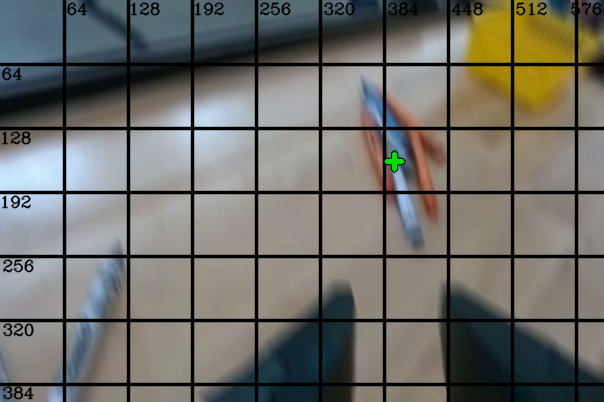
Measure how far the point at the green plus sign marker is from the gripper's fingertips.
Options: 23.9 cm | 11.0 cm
23.9 cm
